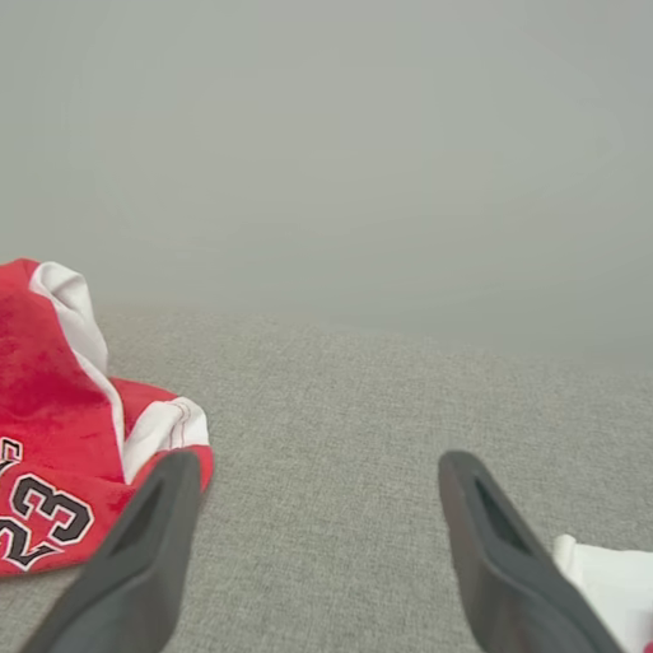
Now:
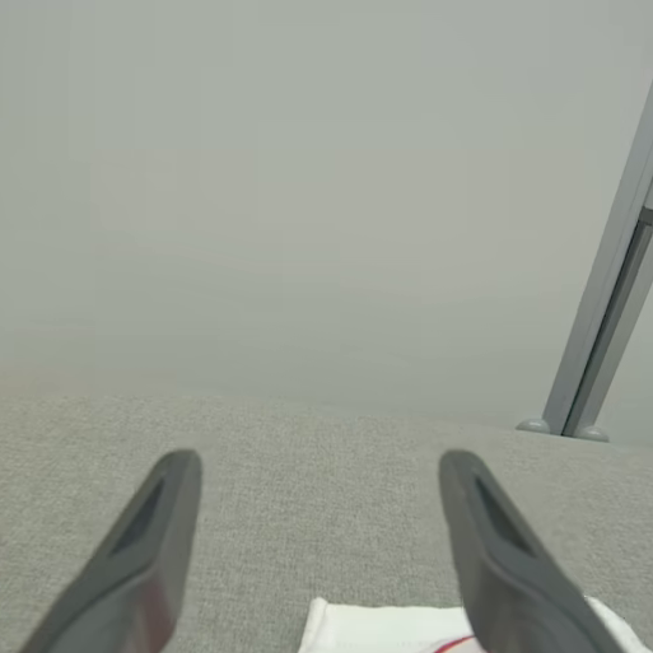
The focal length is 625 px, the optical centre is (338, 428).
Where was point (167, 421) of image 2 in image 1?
[358, 357]
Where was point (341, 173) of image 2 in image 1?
[519, 102]
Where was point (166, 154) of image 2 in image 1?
[333, 90]
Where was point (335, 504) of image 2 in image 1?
[550, 444]
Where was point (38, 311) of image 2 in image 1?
[202, 255]
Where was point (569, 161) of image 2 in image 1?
out of view
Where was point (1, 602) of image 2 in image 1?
[240, 519]
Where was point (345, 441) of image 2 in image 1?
[544, 381]
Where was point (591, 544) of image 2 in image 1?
out of view
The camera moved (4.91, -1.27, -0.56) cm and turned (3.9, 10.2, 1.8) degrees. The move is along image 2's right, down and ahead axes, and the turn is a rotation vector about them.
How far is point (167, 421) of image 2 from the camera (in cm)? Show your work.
Same point in image 1: (358, 357)
Lens distortion: small
Corrected for the turn = (358, 357) rotated by (-3.9, -10.2, -1.8) degrees = (245, 401)
Shift in x = 245 - 167 = 78 px
Pixels from centre = 245 - 338 = -93 px
Depth = (focal length * move right - pixels from centre * move ahead) / shift = (625 * 4.91 - (-93) * (-0.56)) / 78 = (3068.75 - 52.08) / 78 = 3016.67 / 78 = 38.7 cm
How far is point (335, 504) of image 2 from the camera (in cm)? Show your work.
Same point in image 1: (550, 444)
Lens distortion: small
Corrected for the turn = (550, 444) rotated by (-3.9, -10.2, -1.8) degrees = (433, 481)
Shift in x = 433 - 335 = 98 px
Pixels from centre = 433 - 338 = 95 px
Depth = (focal length * move right - pixels from centre * move ahead) / shift = (625 * 4.91 - 95 * (-0.56)) / 98 = (3068.75 - (-53.2)) / 98 = 3121.95 / 98 = 31.9 cm
